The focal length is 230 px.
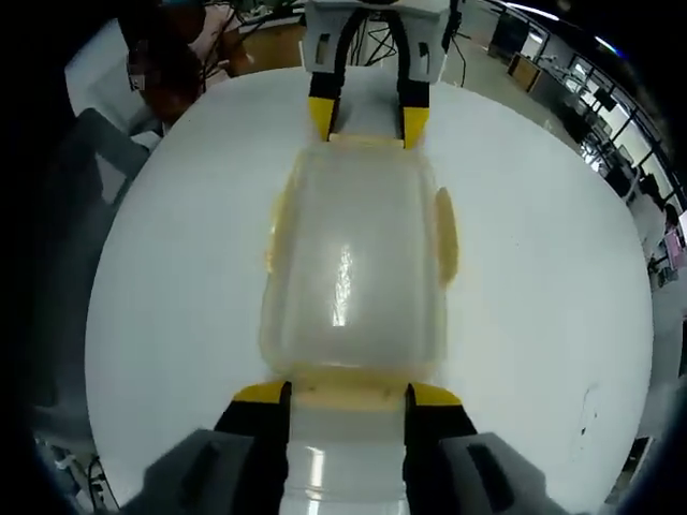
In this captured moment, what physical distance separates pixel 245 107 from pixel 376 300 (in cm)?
28.1

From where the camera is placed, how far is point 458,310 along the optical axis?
0.138m

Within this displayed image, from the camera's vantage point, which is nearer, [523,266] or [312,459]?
[312,459]

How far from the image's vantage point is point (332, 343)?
12.6 cm

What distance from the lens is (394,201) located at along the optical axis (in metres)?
0.157

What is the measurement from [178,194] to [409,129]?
219 mm

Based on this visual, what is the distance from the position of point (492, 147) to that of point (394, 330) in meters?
0.244

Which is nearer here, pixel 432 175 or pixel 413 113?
pixel 413 113

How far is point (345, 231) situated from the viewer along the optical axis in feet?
0.489

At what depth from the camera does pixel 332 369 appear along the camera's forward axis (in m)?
0.121

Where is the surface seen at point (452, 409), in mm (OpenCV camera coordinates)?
(45, 56, 74)

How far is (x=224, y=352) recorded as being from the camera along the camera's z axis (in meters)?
0.126

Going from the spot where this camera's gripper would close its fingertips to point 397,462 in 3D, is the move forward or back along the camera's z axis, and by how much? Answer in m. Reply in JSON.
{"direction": "back", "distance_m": 0.022}

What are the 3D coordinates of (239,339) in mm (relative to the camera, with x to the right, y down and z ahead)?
(-67, 42, 130)

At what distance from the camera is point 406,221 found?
0.499ft

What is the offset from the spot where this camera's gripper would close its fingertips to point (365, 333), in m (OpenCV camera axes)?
(0.001, -0.021, 0.000)

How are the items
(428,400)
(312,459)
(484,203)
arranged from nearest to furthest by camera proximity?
(428,400)
(312,459)
(484,203)

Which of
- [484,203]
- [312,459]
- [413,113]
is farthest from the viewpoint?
[484,203]

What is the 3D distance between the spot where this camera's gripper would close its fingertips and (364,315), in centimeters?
3.1

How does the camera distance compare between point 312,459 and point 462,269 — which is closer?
point 312,459

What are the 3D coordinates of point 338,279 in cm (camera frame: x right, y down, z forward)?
(-0.4, 0.3, 13.8)

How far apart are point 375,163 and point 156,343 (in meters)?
0.230

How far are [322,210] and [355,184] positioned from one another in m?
0.034

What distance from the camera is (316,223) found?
0.498ft

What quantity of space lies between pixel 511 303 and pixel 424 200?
106mm

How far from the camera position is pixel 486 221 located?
0.525ft

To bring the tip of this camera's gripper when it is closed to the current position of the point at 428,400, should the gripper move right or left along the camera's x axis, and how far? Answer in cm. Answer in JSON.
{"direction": "right", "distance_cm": 2.6}
